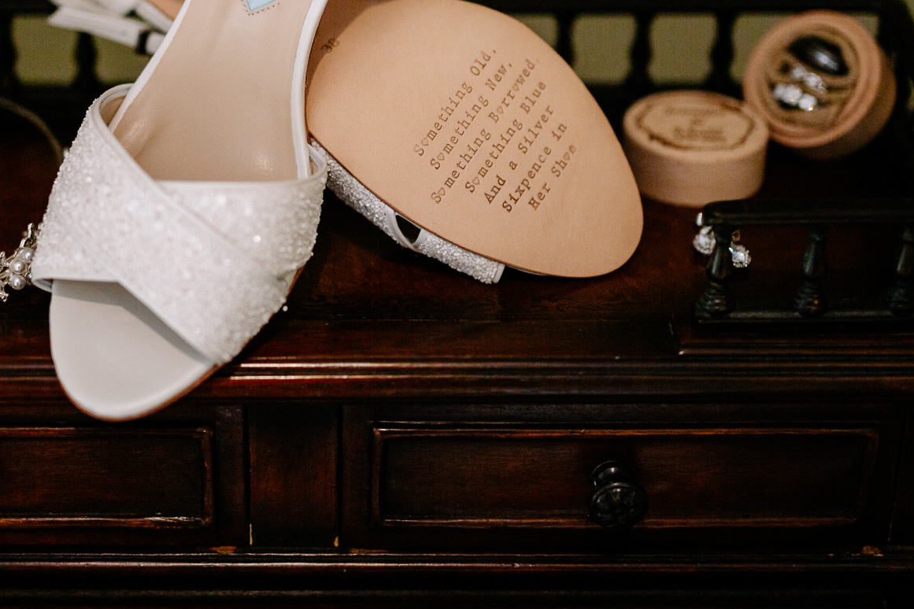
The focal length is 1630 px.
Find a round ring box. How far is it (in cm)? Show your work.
Position in the image: (821, 84)
Edges: (760, 42), (882, 127)
Size in pixels = sqrt((882 - 760)^2 + (127 - 42)^2) = 149 px
Actual size: about 5.3 cm
Distance from the camera = focal length * actual size / size in pixels = 1630 * 5.3 / 149 = 58.0 cm
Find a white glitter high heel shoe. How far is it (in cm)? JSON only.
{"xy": [239, 43], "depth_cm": 53.9}
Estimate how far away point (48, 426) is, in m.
0.498
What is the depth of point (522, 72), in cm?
53.3
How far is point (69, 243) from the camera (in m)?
0.479
